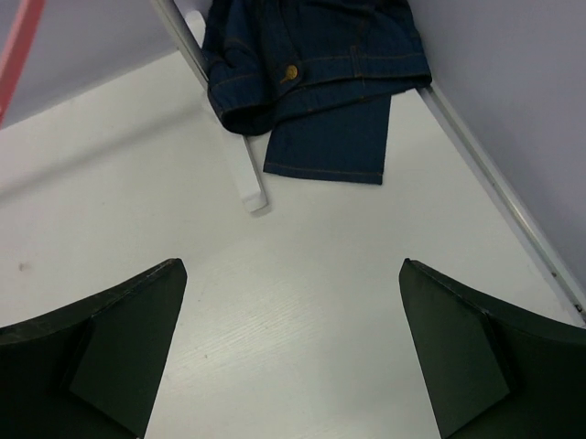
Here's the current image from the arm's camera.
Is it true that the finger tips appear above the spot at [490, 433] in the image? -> Yes
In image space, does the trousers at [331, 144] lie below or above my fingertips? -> Above
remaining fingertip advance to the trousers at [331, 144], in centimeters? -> About 32.0 cm
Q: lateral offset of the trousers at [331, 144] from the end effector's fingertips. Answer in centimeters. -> Right by 5.6 cm
